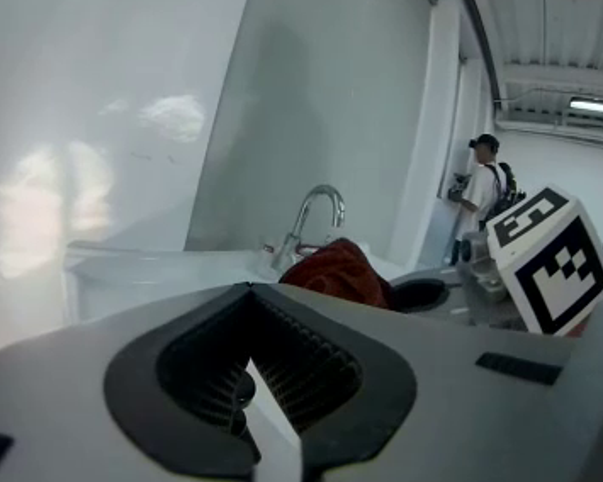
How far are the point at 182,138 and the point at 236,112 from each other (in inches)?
11.27

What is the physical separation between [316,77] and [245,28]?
0.359 m

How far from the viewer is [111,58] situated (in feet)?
0.932

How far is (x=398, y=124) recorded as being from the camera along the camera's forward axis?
1.498 meters

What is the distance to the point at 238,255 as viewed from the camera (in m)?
0.660

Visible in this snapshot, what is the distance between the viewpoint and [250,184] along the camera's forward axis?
0.802 m

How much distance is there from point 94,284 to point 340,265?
0.453 metres

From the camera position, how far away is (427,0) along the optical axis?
4.828ft

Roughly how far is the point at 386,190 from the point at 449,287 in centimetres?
152.1

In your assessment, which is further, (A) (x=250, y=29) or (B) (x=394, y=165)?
(B) (x=394, y=165)

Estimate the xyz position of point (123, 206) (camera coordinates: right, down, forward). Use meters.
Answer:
(-0.338, -0.050, 0.416)

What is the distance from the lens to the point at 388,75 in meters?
1.249

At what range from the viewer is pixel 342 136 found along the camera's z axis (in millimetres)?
1086

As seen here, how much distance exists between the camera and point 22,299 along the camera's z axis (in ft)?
1.109

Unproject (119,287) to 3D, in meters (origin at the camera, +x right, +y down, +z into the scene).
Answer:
(-0.335, 0.109, 0.427)

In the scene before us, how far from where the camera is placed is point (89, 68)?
0.876 feet

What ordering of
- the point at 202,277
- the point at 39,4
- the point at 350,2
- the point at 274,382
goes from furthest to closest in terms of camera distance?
1. the point at 350,2
2. the point at 202,277
3. the point at 39,4
4. the point at 274,382

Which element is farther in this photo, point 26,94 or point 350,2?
point 350,2

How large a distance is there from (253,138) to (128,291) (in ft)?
1.836

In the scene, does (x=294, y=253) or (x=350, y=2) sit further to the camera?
(x=350, y=2)

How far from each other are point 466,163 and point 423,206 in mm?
1374

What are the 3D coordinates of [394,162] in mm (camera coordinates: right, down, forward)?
(616, -479, 1597)

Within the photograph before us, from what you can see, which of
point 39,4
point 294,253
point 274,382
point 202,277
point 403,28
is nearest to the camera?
point 274,382
